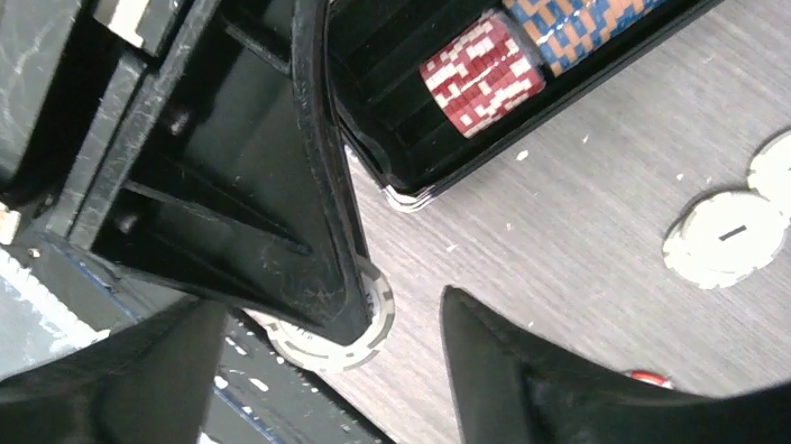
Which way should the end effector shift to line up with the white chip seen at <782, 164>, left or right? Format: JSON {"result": "right"}
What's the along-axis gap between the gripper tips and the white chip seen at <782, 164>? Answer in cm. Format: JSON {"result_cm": 7.5}
